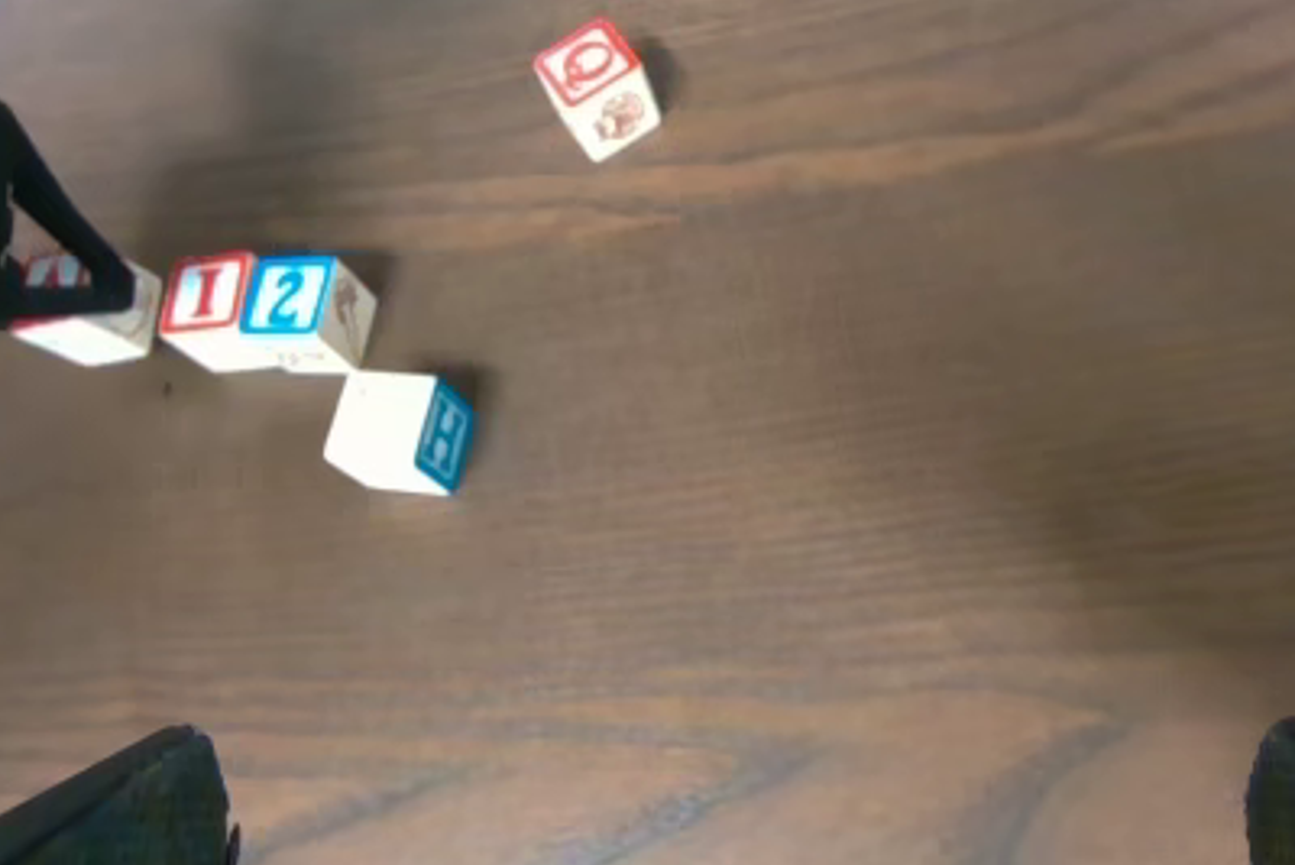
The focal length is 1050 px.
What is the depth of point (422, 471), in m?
0.320
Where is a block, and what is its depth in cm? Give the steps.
Position in the image: (396, 445)
Edge pixels: (335, 422), (466, 441)
Span in pixels = √((466 - 335)² + (441 - 422)²) = 132 px
Actual span ≈ 4.0 cm
Distance = focal length · actual span / span in pixels = 1050 · 4.0 / 132 = 31.8 cm
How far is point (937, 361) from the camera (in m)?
0.326
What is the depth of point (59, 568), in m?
0.359
